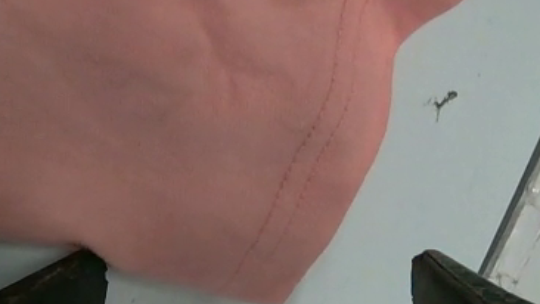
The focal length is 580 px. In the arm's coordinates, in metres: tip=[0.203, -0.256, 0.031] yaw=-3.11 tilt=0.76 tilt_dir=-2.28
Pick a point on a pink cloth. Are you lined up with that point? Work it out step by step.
Pink cloth: pixel (117, 43)
Spot straight below the gripper: (226, 240)
Offset right in the image ~ -0.023 m
Offset up in the image ~ 0.054 m
Image right, in the arm's axes = (cos(yaw), sin(yaw)) = (cos(-3.11), sin(-3.11)) = (-1.000, -0.032)
Image up, in the arm's axes = (-sin(yaw), cos(yaw)) = (0.032, -1.000)
Move = offset right * image right + offset up * image up = -0.023 * (-1.000, -0.032) + 0.054 * (0.032, -1.000) = (0.025, -0.053) m
New position = tip + move = (0.203, -0.256) + (0.025, -0.053) = (0.228, -0.309) m
Distance to move = sqrt(0.025**2 + (-0.053)**2) = 0.059 m
Lined up (within 0.02 m)? 0.059 >= 0.02, so no
